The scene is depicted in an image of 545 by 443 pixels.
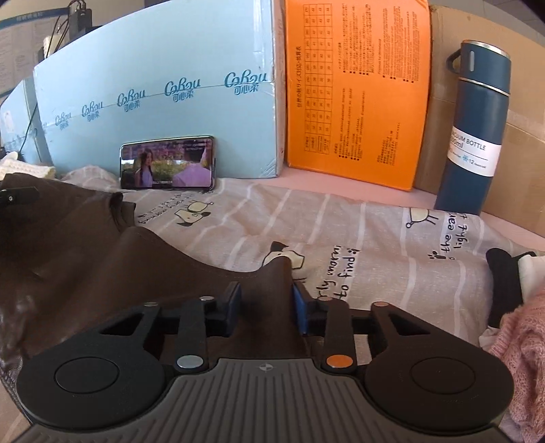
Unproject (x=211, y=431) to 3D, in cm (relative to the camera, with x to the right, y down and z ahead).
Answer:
(-1.0, 3.7, 3.5)

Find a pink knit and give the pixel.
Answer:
[518, 341]

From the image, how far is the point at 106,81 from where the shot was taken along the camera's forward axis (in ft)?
0.938

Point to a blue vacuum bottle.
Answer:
[477,130]

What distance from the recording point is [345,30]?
0.241m

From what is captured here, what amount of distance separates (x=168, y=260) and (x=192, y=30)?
0.935ft

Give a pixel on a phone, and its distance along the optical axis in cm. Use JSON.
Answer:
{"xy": [167, 164], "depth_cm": 33.6}

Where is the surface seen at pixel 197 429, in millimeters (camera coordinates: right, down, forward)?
(-12, 38, 35)

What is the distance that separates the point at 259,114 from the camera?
304 millimetres

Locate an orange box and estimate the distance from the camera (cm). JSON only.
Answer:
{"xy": [354, 92], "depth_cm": 28.5}

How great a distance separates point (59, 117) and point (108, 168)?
15.8 centimetres

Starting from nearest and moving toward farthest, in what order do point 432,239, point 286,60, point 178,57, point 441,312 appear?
point 441,312
point 432,239
point 178,57
point 286,60

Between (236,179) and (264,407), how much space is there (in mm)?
304

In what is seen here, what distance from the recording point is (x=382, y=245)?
221 millimetres

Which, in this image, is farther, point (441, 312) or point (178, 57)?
point (178, 57)

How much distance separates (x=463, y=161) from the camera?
0.205 metres

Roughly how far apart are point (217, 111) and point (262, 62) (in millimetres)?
88

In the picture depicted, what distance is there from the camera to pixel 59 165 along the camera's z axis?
0.381m

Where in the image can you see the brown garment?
(85,259)

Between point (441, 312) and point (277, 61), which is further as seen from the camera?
point (277, 61)

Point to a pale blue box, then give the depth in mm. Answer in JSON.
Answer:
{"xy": [153, 68], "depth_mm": 275}

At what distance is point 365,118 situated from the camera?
298mm

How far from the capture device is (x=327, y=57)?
0.902ft
